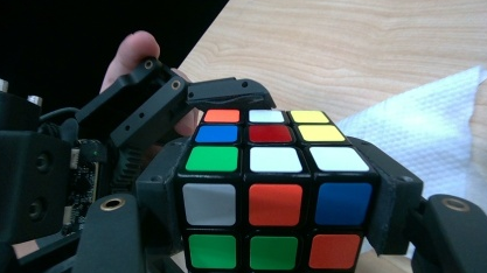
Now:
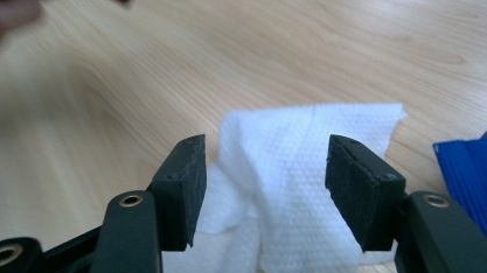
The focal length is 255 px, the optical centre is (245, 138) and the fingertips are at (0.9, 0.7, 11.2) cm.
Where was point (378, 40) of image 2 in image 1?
[441, 4]
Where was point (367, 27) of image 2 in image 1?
out of view
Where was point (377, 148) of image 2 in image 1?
[461, 118]
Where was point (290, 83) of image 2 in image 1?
[361, 83]
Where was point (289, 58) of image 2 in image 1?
[354, 61]
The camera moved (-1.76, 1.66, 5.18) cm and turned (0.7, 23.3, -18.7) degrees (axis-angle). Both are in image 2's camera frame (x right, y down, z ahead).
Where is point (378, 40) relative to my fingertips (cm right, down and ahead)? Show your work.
Match in image 1: (441, 4)
Lens distortion: small
Without the rotation = (441, 4) rotated by (-0.7, -23.3, 18.7) degrees = (334, 75)
Shift in x = 334 - 378 = -44 px
Pixels from centre = 334 - 245 = 89 px
Depth = (focal length × move right - pixels from centre × move ahead) / shift = (255 × (-1.76) - 89 × 5.18) / (-44) = (-448.8 - 461.02) / (-44) = -909.82 / (-44) = 20.7 cm
Right of the camera ≈ 11.0 cm
Down from the camera ≈ -8.1 cm
From the fingertips = (right, down, depth) - fingertips = (11.0, -8.1, 20.7) - (0.9, 0.7, 11.2) = (10.1, -8.8, 9.5) cm
Is that point where the fingertips would close? no
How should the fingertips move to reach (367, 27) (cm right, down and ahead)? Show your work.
Match in image 1: out of view, so can't triangulate
Depth ≈ 22.3 cm
Right of the camera ≈ 10.8 cm
Down from the camera ≈ -9.9 cm
From the fingertips = (right, down, depth) - fingertips = (10.8, -9.9, 22.3) - (0.9, 0.7, 11.2) = (9.9, -10.6, 11.1) cm
Is that point where the fingertips would close? no
